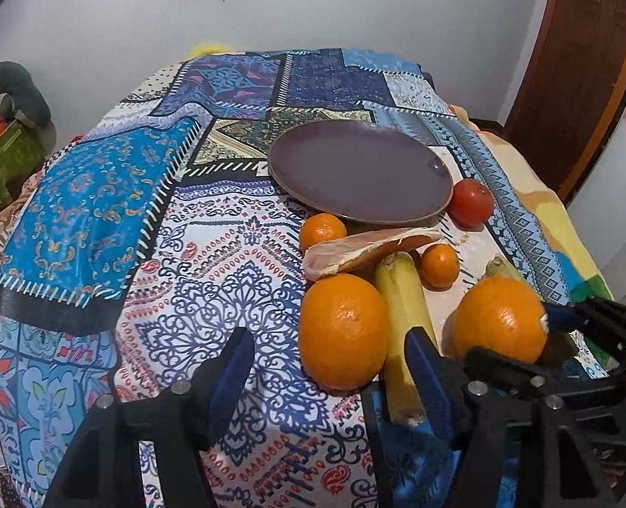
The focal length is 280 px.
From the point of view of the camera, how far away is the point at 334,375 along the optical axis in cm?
12.9

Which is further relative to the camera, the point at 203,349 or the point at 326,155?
the point at 326,155

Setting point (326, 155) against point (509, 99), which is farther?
point (509, 99)

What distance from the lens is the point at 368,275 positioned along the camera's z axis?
190 millimetres

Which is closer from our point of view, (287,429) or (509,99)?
(287,429)

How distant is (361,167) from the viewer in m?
0.292

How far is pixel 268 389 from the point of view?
14.7 centimetres

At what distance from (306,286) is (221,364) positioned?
0.379 ft

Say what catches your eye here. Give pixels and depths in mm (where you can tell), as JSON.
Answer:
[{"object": "grapefruit slice", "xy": [366, 248], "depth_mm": 161}, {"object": "banana", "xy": [401, 325]}, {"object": "purple plate", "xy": [358, 175], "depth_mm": 282}]

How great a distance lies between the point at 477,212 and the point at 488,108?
7.035ft

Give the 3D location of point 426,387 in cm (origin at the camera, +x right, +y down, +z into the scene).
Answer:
(4.0, 4.8, 8.6)

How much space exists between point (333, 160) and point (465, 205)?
14.6cm

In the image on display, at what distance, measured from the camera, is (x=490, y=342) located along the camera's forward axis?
125 mm

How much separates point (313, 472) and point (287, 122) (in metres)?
0.392

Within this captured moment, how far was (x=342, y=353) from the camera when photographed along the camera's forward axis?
0.126 metres

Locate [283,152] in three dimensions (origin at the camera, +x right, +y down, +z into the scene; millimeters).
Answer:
(-32, -106, 279)

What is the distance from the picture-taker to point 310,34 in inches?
40.82

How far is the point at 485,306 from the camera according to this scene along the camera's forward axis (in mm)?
135
